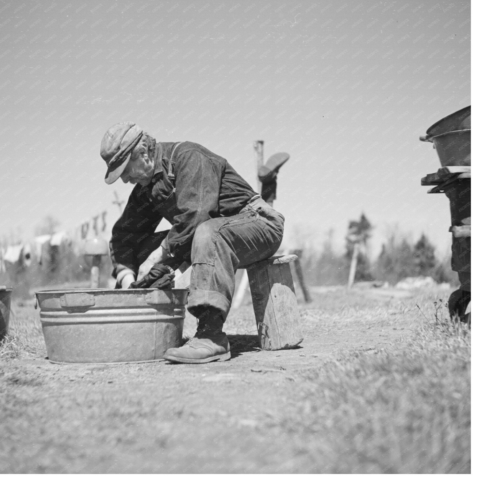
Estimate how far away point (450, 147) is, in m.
3.389
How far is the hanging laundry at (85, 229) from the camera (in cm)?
934.4
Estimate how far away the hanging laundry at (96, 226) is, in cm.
910.9
